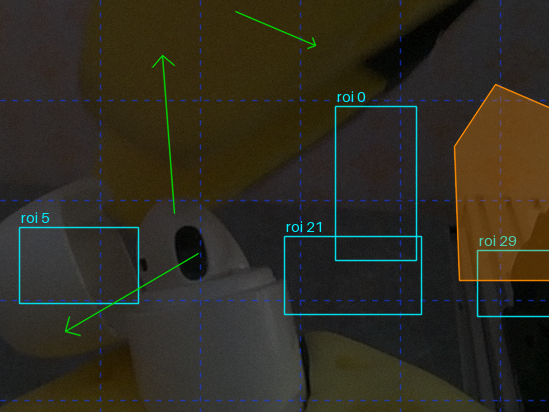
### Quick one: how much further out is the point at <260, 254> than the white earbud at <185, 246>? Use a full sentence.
In this image, the point at <260, 254> is behind the white earbud at <185, 246> by roughly 0.557 meters.

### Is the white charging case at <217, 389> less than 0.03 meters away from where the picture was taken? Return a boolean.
false

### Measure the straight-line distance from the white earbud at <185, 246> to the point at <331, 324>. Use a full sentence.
A string stretched from the white earbud at <185, 246> to the point at <331, 324> would measure 0.474 meters.

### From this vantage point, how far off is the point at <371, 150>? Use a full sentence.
The z-distance from the camera to the point at <371, 150> is 0.728 meters.

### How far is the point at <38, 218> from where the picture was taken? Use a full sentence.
Looking through the camera, the point at <38, 218> is about 0.069 meters away.

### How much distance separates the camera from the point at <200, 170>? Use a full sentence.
The point at <200, 170> lies at roughly 0.107 meters from the camera.

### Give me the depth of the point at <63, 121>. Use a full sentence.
Looking through the camera, the point at <63, 121> is about 0.792 meters away.

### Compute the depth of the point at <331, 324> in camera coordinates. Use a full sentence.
The estimated depth of the point at <331, 324> from the camera is 0.533 meters.

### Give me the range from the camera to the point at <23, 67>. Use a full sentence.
Relative to the camera, the point at <23, 67> sits at a depth of 0.765 meters.

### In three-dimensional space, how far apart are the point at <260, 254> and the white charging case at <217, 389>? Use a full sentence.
The straight-line distance between the point at <260, 254> and the white charging case at <217, 389> is 0.565 meters.

